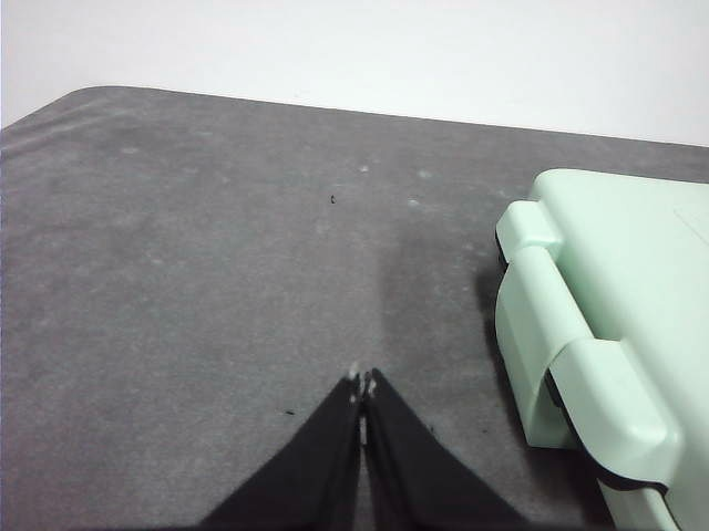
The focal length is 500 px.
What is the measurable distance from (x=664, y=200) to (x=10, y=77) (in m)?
0.772

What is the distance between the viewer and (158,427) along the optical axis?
24.1 cm

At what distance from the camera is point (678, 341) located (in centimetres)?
19.3

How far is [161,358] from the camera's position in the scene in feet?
0.908

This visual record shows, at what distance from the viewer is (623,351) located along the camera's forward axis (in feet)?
0.650

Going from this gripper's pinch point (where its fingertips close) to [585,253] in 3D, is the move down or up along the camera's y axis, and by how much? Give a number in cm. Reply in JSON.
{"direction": "up", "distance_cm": 3.6}

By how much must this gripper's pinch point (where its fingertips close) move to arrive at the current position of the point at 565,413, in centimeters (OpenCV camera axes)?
(7.9, 2.8, 7.5)

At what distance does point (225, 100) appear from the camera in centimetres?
68.0

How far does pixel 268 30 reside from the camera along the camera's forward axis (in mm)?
634

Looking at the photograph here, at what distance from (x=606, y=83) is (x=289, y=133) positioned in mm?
421

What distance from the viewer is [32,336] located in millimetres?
282

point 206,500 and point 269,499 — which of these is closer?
point 269,499

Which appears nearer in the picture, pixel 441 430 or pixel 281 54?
pixel 441 430

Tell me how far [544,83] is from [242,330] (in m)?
0.555

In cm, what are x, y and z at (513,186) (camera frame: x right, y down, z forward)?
(15.6, -8.3, 52.2)

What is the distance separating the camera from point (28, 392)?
251 millimetres

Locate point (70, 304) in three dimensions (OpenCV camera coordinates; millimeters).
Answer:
(-177, 24, 306)

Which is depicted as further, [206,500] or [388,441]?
[206,500]

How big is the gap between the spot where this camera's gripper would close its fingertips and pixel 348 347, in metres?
0.177

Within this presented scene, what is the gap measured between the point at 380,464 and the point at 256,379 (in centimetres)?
19.0

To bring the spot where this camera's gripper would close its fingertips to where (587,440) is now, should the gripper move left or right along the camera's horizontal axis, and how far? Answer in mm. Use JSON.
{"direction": "right", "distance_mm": 80}

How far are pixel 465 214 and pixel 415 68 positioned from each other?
0.953 feet

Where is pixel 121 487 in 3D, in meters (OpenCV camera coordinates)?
(-0.102, 0.094, 0.215)

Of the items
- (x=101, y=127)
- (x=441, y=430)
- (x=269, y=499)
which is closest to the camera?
(x=269, y=499)

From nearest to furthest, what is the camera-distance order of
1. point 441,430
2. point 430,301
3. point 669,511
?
point 669,511 → point 441,430 → point 430,301

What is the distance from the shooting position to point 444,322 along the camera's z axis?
0.326 metres
